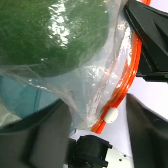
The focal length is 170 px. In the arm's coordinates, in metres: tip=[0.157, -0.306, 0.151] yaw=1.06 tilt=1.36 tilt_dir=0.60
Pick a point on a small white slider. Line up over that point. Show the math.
Small white slider: at (111, 116)
Where the gripper would land: (99, 96)
Offset right in the image ≈ -0.014 m (measured in the arm's xy plane; from this camera angle, the point appears right of the landing spot)
Offset up in the image ≈ 0.002 m
Image right, in the arm's axes = (cos(yaw), sin(yaw)) = (cos(1.06), sin(1.06)) = (0.489, 0.872)
Image up, in the arm's axes = (-sin(yaw), cos(yaw)) = (-0.872, 0.489)
Move = offset right × image right + offset up × image up = -0.014 × (0.489, 0.872) + 0.002 × (-0.872, 0.489) = (-0.009, -0.011) m
Goal = tip + move = (0.157, -0.306) + (-0.009, -0.011) = (0.148, -0.317) m
Length of the move = √((-0.009)² + (-0.011)²) = 0.014 m
Already lined up (within 0.02 m)? 0.014 < 0.02, so yes
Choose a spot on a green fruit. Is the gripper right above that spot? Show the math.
Green fruit: at (38, 22)
Where the gripper would land: (99, 96)
Offset right in the image ≈ 0.022 m (measured in the arm's xy plane; from this camera angle, the point appears left of the landing spot)
Offset up in the image ≈ 0.070 m
Image right, in the arm's axes = (cos(yaw), sin(yaw)) = (cos(1.06), sin(1.06)) = (0.489, 0.872)
Image up, in the arm's axes = (-sin(yaw), cos(yaw)) = (-0.872, 0.489)
Move = offset right × image right + offset up × image up = 0.022 × (0.489, 0.872) + 0.070 × (-0.872, 0.489) = (-0.050, 0.053) m
Goal = tip + move = (0.157, -0.306) + (-0.050, 0.053) = (0.107, -0.253) m
Length of the move = √((-0.050)² + 0.053²) = 0.073 m
Lined up (within 0.02 m)? 0.073 ≥ 0.02, so no
